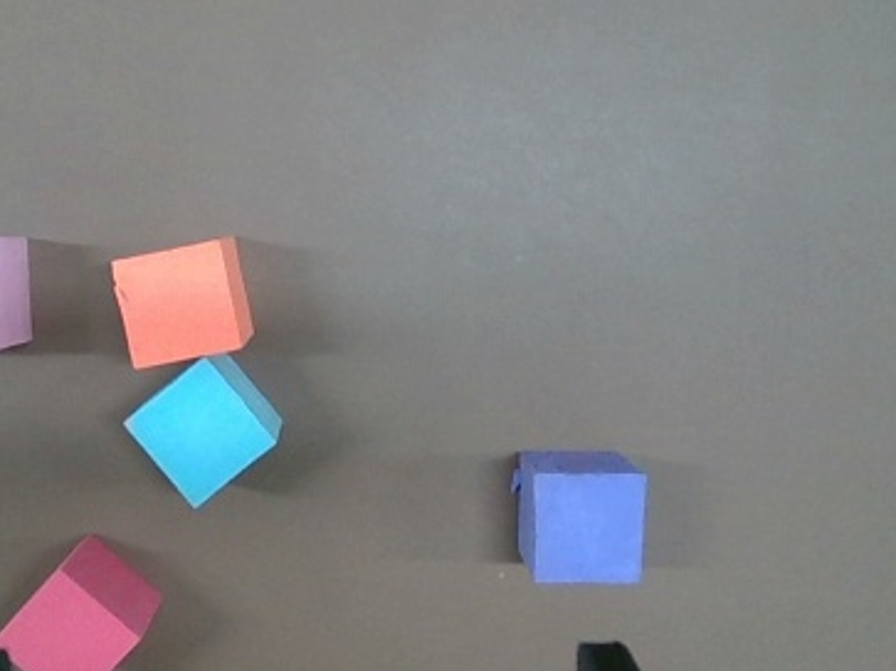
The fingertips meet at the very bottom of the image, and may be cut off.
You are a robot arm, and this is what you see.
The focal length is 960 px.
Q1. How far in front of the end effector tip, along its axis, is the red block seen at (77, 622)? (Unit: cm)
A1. 34.7 centimetres

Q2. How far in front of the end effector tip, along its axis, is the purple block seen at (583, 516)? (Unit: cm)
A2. 34.0 centimetres

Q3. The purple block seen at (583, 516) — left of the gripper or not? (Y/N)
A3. N

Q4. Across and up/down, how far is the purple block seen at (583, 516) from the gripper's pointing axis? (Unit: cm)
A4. right 13.4 centimetres; down 9.2 centimetres

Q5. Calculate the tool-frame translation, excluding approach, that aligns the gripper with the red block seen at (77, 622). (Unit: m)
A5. left 0.142 metres; down 0.154 metres

